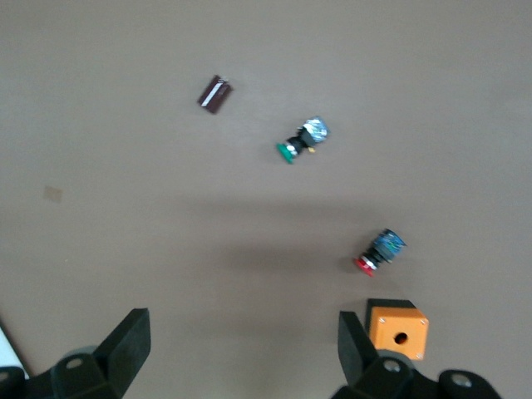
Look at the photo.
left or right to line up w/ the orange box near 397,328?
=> right
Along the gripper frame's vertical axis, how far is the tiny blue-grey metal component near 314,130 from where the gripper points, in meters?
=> up 0.127
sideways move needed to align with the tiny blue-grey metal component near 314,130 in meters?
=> right 0.084
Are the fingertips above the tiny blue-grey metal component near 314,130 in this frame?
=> no
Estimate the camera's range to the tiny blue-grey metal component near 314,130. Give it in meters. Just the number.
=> 0.483
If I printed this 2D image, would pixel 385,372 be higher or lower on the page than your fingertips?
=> lower
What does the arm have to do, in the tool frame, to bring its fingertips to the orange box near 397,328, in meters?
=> right 0.215 / down 0.176 / forward 0.312
